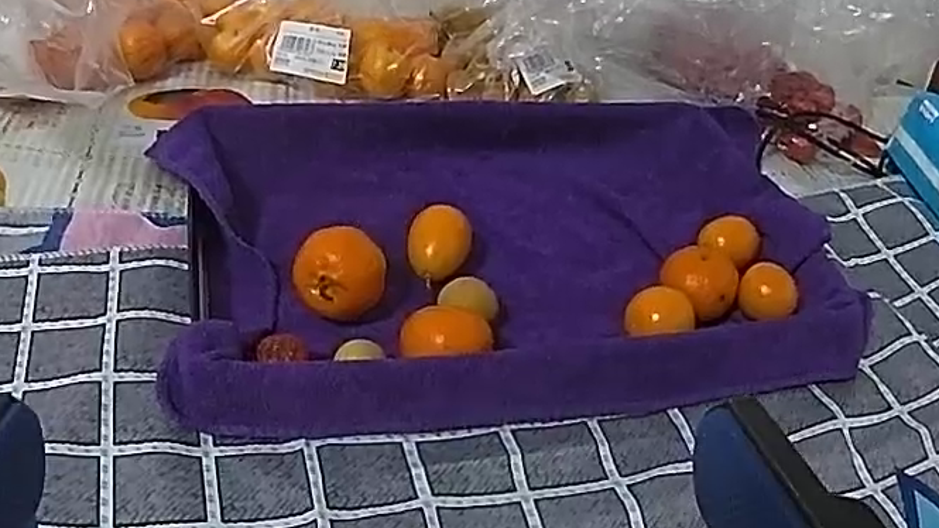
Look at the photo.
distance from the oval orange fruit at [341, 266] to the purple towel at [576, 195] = 0.183m
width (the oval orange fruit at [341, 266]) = 0.044m
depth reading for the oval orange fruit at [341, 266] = 0.389m
